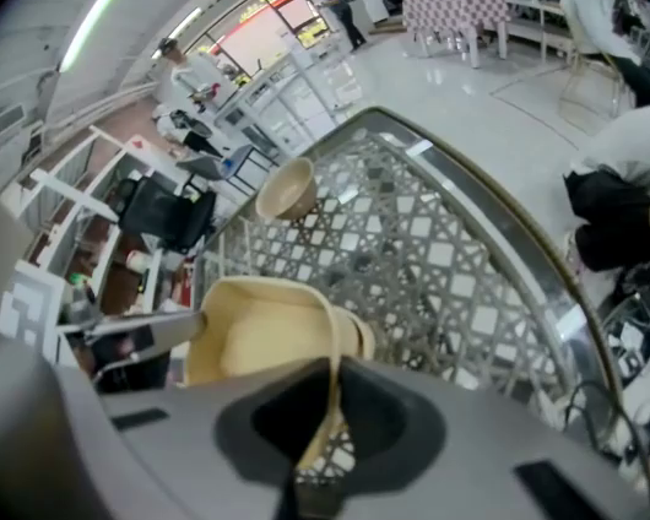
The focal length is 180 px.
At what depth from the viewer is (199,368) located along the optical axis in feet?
0.50

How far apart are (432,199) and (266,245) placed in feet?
0.95

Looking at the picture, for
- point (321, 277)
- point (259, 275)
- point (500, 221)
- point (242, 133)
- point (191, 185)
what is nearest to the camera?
point (500, 221)

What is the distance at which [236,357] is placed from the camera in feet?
0.56

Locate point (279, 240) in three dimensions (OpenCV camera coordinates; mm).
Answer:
(-85, -35, 335)

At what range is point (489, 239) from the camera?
154 millimetres

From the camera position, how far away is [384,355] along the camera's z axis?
0.587ft

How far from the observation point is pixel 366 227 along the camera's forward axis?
0.810ft

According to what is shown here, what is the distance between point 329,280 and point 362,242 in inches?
2.70

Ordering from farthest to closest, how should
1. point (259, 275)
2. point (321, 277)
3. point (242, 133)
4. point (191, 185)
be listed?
1. point (242, 133)
2. point (191, 185)
3. point (259, 275)
4. point (321, 277)

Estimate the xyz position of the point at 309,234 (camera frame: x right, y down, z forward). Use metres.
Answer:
(-0.025, -0.041, 0.299)

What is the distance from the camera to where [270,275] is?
0.32 m

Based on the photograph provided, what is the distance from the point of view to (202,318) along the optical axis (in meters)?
0.16

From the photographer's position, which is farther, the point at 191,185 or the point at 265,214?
the point at 191,185

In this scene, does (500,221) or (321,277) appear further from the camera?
(321,277)

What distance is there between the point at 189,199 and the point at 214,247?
148.8 centimetres

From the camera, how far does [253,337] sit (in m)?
0.17

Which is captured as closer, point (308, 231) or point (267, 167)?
point (308, 231)

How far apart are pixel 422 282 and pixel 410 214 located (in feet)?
0.30

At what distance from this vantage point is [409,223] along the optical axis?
21.4 cm

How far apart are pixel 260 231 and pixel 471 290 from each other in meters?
0.37

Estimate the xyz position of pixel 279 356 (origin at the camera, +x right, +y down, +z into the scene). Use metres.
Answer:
(-0.042, 0.085, 0.150)

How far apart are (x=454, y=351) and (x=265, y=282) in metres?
0.19
